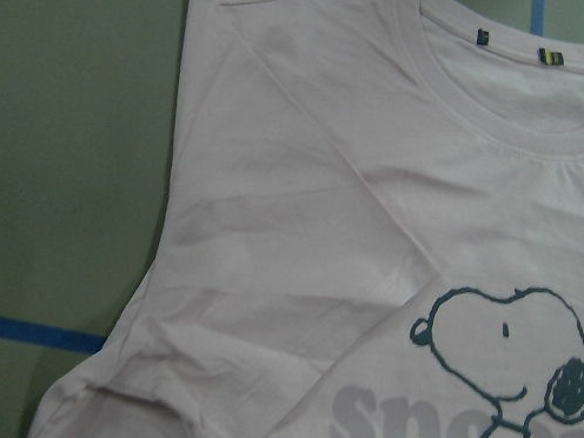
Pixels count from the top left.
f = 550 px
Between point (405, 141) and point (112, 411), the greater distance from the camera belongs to point (405, 141).
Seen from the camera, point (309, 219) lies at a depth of 31.3 cm.
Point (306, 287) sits 30.1 cm from the camera.
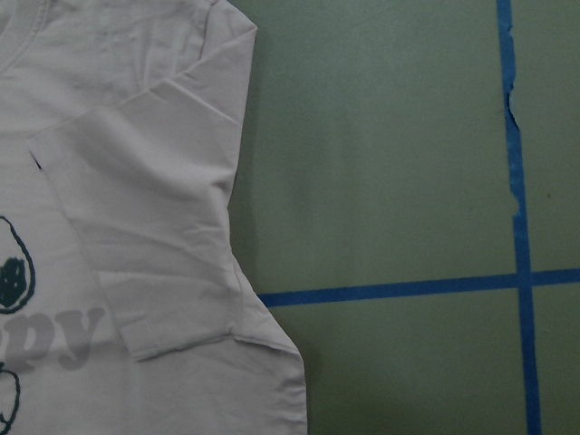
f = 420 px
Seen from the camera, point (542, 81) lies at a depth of 29.1 cm.
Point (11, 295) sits 29.7 cm from the camera.
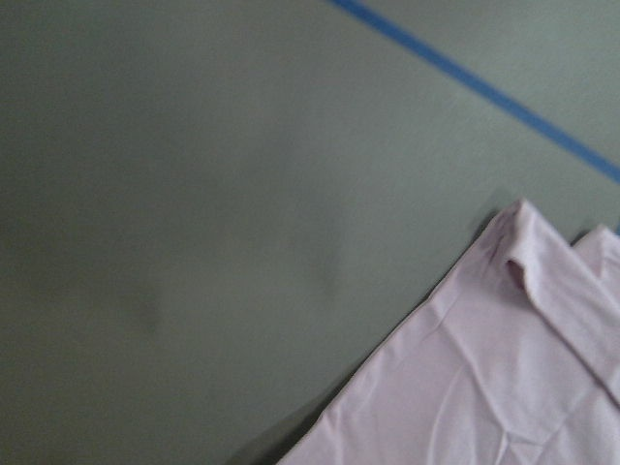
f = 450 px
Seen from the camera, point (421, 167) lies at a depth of 26.2 cm.
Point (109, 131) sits 22.8 cm from the camera.
